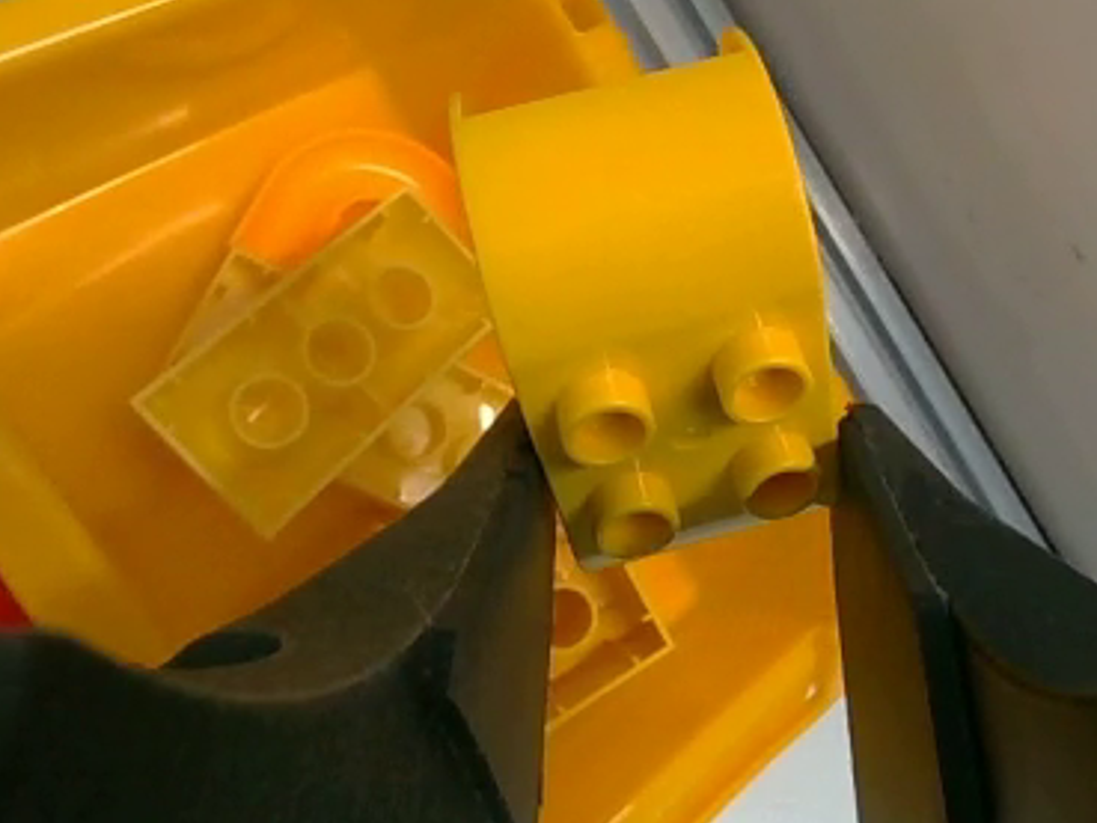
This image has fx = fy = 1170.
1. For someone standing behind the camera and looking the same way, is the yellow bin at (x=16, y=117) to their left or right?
Left
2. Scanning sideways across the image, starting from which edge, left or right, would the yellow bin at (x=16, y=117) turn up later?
Right
